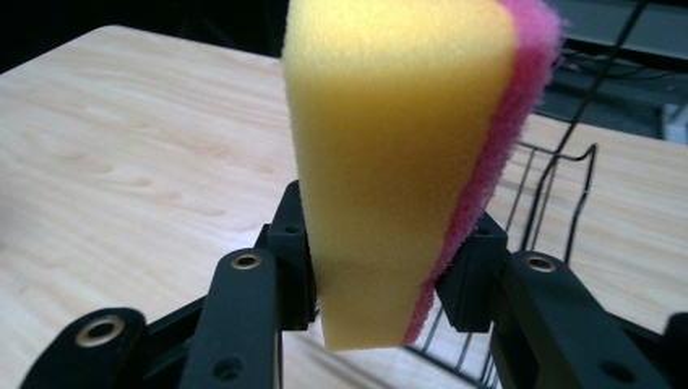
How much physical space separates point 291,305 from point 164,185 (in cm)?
28.2

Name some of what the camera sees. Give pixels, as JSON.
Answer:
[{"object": "sponge", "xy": [396, 170]}]

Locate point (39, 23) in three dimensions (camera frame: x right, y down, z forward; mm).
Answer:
(-807, -455, 933)

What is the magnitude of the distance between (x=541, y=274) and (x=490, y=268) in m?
0.011

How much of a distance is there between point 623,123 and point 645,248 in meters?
1.385

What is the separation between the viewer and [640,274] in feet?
0.778

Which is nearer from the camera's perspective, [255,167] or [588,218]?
[588,218]

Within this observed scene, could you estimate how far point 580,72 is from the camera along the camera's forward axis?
153.5 cm

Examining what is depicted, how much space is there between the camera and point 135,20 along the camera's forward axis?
1.186 metres

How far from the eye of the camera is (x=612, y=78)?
59.20 inches

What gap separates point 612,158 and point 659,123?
4.506 ft

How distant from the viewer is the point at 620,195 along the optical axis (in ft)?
0.930

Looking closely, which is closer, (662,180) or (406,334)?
(406,334)

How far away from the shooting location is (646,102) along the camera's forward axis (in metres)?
1.384

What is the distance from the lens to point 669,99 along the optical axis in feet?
4.559

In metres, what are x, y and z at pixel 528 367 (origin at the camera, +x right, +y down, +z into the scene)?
(0.034, 0.032, 0.065)

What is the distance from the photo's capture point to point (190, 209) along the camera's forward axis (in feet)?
0.966

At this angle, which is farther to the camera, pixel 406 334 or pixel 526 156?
pixel 526 156
